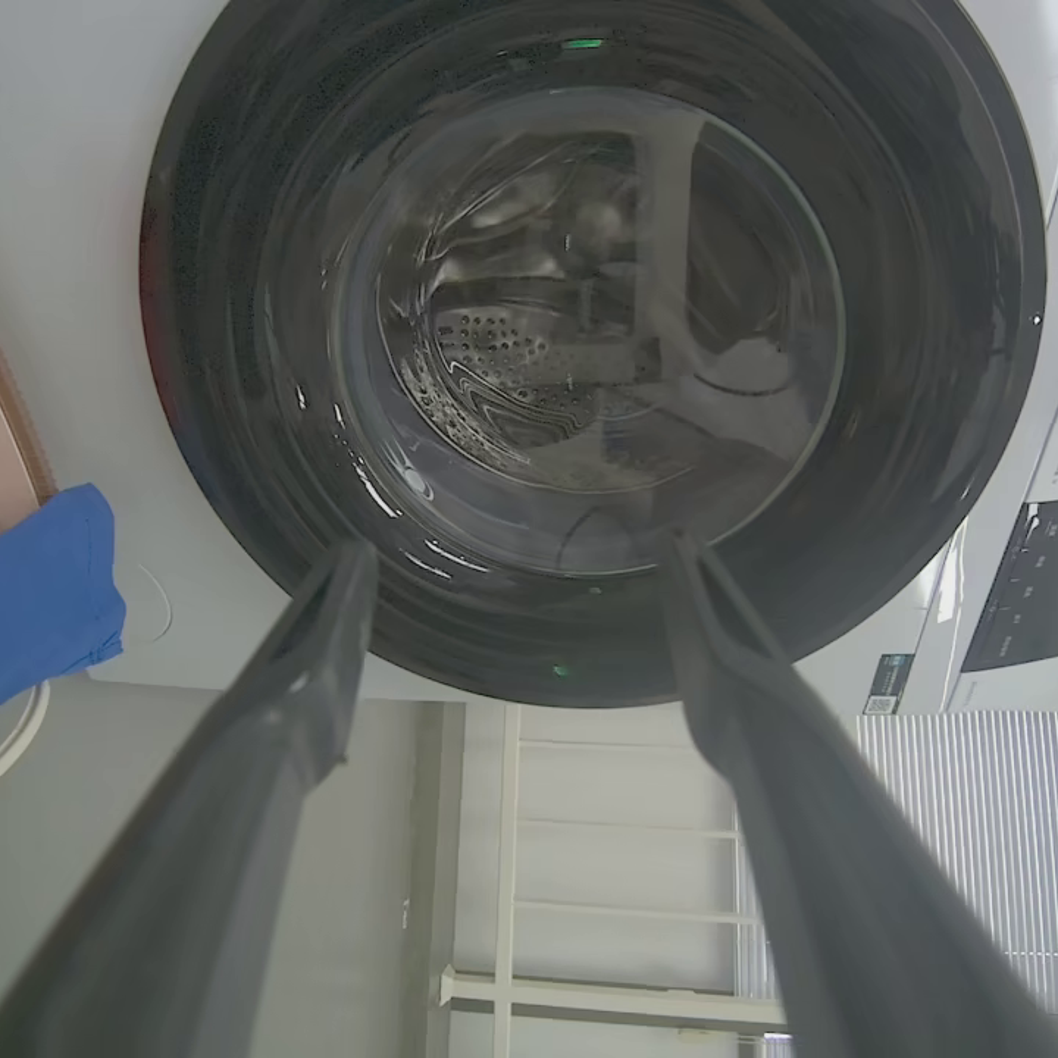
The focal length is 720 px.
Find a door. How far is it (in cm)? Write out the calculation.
Location: (231, 294)
Edges: (150, 353), (1032, 353)
Size in the image = 1032 − 150 = 882 px
Physical size ≈ 48.8 cm
Distance from the camera = focal length × physical size ÷ size in the image = 720 × 48.8 ÷ 882 = 39.8 cm
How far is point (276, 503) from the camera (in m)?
0.458
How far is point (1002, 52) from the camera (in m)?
0.335
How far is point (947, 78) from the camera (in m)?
0.317
